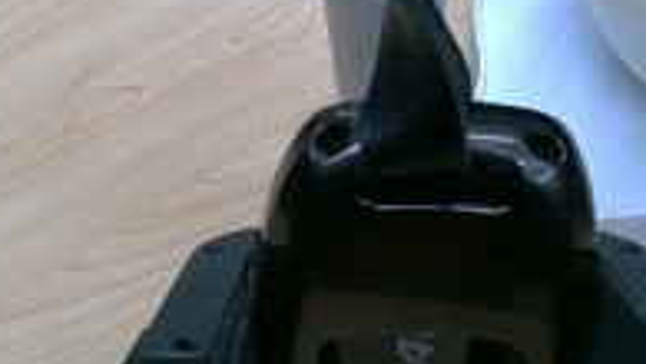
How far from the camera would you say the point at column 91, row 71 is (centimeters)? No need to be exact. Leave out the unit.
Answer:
28
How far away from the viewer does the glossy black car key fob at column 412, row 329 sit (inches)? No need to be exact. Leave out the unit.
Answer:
4
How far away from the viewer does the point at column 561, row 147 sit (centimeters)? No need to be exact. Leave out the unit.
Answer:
9
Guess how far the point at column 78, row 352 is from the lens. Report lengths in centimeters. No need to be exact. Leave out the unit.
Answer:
22
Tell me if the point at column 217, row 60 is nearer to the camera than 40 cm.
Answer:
yes
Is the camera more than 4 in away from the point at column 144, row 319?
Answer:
yes
